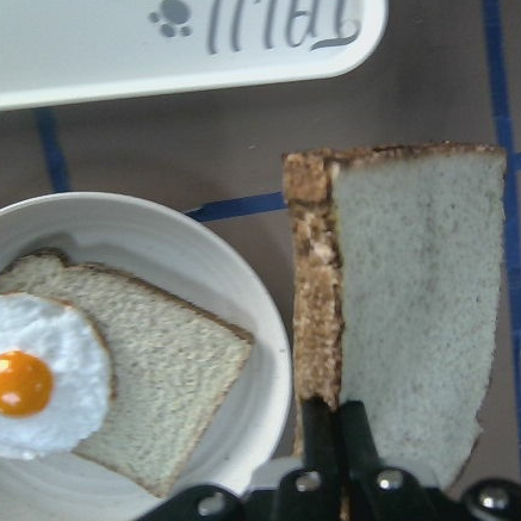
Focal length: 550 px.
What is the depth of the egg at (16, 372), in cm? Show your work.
Physical span ≈ 8.8 cm
Endpoints: (16, 293), (16, 457)
Span in the image = 457 - 293 = 164 px
Depth = focal length * physical span / span in the image = 550 * 8.8 / 164 = 29.5 cm
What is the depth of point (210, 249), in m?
0.284
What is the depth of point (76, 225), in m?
0.283
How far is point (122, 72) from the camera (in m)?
0.283
